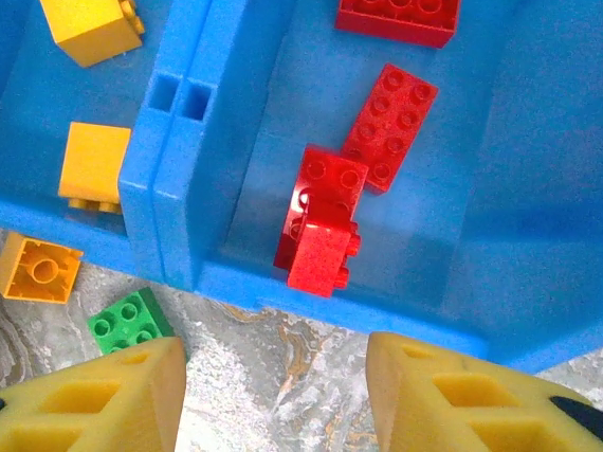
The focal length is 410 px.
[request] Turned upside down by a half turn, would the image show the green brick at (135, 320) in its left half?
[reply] No.
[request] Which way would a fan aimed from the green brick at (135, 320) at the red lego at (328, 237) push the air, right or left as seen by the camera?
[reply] Right.
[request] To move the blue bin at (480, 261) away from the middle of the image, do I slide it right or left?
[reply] Right.
